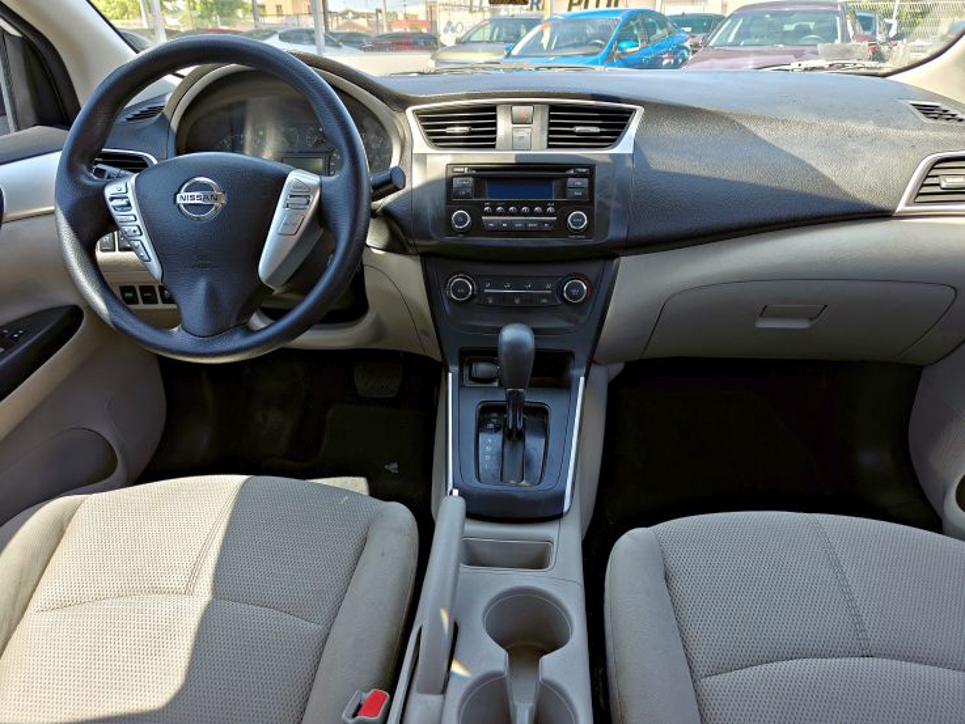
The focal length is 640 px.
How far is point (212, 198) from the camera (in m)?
0.709
